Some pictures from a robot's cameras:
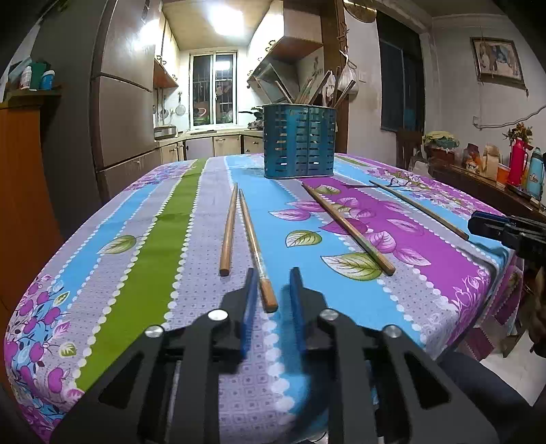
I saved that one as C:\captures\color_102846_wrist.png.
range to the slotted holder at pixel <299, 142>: 35 cm
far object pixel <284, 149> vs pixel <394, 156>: pixel <394, 156>
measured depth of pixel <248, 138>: 211 cm
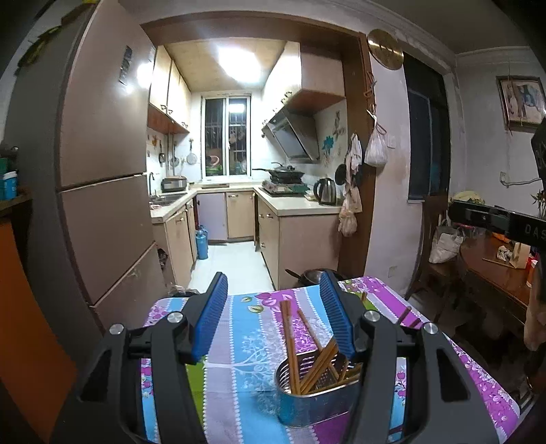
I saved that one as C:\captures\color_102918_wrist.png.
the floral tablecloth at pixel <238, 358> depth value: 36 cm
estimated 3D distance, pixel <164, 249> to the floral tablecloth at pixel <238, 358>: 117 cm
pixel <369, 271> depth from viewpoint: 137 cm
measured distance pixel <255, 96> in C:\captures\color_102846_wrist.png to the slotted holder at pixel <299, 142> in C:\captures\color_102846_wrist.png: 314 cm
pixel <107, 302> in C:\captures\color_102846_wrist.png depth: 10 cm
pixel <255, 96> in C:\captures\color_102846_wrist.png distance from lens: 282 cm
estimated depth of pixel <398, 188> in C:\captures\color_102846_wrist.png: 32 cm
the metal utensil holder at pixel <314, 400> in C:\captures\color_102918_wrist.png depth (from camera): 18 cm
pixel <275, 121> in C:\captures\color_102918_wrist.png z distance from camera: 202 cm
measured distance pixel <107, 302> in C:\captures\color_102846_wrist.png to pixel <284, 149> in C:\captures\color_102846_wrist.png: 34 cm
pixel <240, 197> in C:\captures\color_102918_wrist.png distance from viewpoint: 270 cm
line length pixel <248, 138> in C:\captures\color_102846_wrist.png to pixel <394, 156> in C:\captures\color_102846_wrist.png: 146 cm
